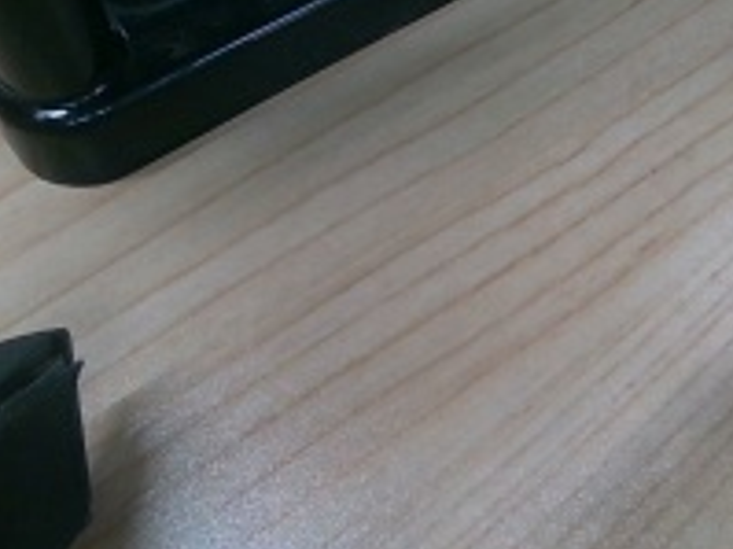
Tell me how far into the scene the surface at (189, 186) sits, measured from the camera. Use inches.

about 4.8 inches

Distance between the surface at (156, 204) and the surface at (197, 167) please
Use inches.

about 0.3 inches

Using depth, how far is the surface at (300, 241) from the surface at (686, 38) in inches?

about 2.9 inches

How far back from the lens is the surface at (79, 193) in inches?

about 4.7 inches

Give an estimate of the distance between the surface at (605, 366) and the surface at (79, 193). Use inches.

about 3.2 inches

